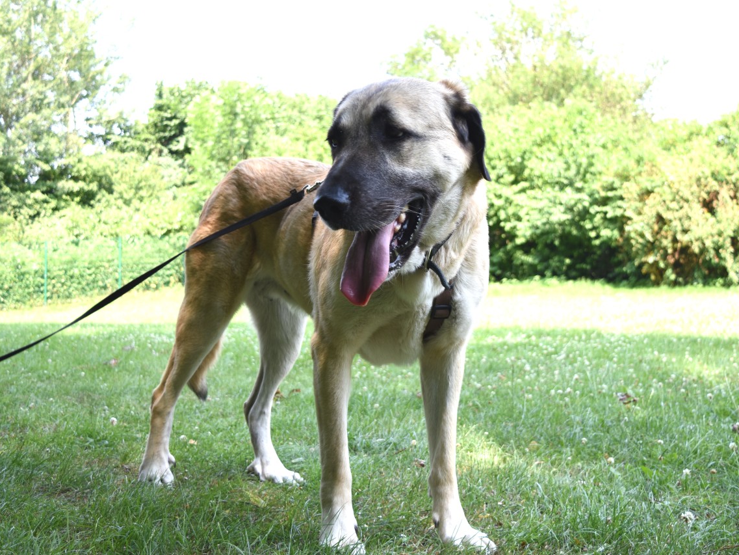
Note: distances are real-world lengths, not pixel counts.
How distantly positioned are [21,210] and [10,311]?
12.2 m

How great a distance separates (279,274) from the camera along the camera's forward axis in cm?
372

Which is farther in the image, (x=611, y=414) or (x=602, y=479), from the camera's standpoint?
(x=611, y=414)

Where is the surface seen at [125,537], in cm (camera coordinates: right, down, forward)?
(-94, 100, 260)

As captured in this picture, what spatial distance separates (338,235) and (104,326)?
32.9 ft

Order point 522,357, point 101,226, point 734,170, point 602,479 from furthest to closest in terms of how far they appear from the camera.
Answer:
point 101,226 → point 734,170 → point 522,357 → point 602,479

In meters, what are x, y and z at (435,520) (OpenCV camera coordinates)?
(0.28, 1.05, 2.89)

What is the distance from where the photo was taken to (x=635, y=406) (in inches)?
190

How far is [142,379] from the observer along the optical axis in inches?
254

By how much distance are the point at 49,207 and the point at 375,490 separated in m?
30.5

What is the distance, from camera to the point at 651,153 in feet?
61.6

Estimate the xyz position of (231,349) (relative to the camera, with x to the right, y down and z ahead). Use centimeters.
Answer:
(-174, 90, 849)

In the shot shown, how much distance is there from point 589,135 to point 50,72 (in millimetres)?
25534

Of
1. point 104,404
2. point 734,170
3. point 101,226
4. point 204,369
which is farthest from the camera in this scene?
point 101,226

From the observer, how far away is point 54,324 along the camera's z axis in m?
12.3

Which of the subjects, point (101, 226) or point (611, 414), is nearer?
point (611, 414)

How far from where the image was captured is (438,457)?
117 inches

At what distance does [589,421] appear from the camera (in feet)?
14.5

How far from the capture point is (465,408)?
5056 millimetres

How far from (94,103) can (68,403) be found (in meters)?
32.1

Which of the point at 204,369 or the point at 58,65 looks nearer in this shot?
the point at 204,369

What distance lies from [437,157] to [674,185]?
1662 centimetres

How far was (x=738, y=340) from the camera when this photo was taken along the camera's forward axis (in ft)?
25.5
